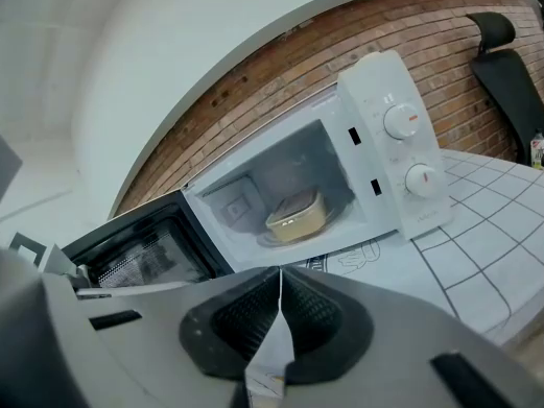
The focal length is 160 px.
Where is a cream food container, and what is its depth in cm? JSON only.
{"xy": [294, 214], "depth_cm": 27.4}
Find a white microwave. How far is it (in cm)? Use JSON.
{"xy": [392, 152], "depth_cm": 16.0}
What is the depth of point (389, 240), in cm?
22.5
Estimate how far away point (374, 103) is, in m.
0.15
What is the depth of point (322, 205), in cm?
28.3
